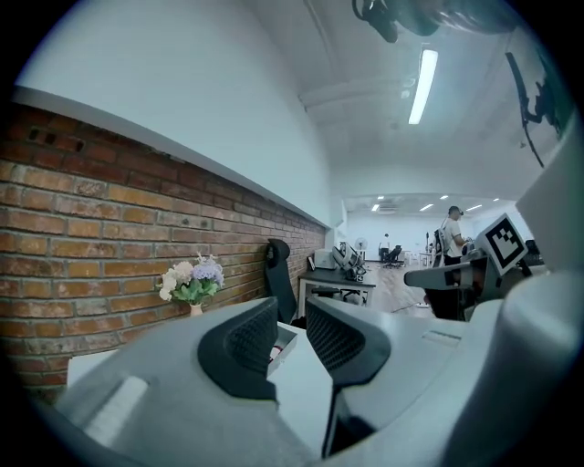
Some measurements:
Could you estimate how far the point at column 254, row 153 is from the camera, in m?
roughly 0.64 m

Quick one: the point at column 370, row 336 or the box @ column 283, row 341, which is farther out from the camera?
the box @ column 283, row 341

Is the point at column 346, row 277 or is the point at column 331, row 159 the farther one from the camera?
the point at column 331, row 159

